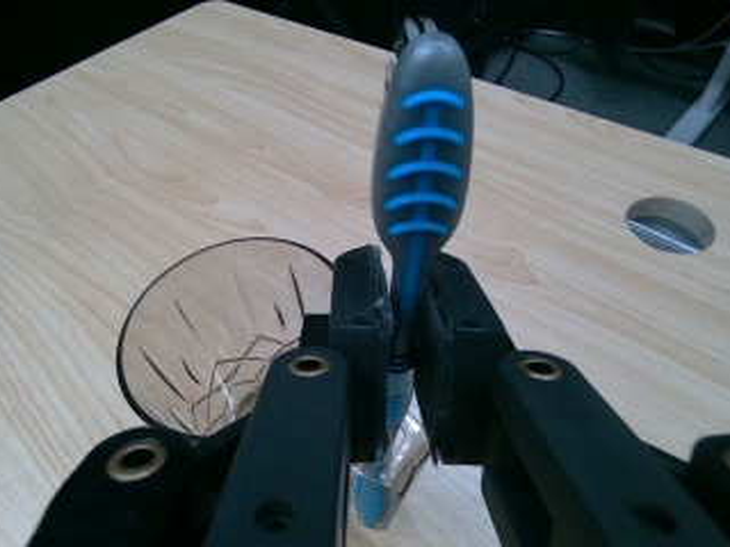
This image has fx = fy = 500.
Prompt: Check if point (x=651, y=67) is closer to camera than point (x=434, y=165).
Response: No.

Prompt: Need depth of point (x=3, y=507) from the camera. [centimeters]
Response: 22.5 centimetres.

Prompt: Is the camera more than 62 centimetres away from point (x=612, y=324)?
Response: No.

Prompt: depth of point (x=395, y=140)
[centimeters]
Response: 7.3 centimetres.

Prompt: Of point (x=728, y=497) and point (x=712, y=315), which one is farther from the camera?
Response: Point (x=712, y=315).

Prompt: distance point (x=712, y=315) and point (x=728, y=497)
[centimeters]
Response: 25.8 centimetres.

